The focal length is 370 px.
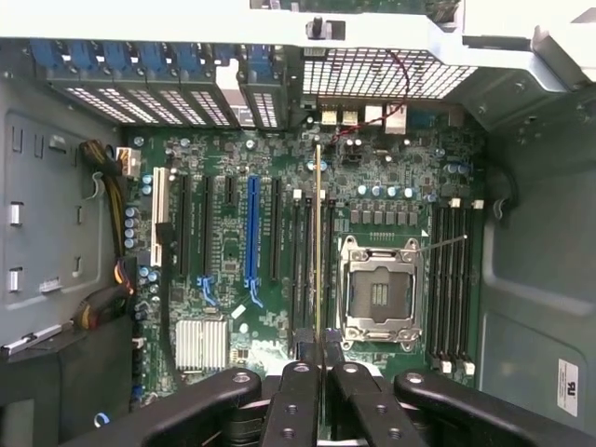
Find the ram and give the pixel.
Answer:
[319, 233]

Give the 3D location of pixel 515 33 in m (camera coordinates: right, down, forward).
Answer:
(0.117, -0.104, 0.193)

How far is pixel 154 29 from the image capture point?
17.7 centimetres

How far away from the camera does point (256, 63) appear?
21.0cm

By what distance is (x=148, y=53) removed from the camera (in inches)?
8.05

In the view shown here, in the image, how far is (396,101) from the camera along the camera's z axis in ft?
0.970

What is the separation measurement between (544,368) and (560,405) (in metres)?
0.023

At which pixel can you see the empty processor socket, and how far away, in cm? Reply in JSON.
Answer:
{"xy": [378, 290], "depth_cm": 32.8}

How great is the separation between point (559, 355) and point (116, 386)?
0.315m

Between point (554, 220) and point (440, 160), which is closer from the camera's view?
point (554, 220)

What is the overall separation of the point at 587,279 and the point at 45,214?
33.6 centimetres

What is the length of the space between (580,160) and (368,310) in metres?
0.191

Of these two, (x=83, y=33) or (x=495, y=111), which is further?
(x=495, y=111)

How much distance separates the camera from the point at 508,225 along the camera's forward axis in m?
0.298

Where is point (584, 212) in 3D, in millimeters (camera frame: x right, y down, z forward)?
(172, -9, 217)

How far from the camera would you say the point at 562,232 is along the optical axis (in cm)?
23.6

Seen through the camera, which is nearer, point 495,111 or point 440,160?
point 495,111

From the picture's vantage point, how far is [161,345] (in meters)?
0.332

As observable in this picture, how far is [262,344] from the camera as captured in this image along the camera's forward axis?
1.085ft
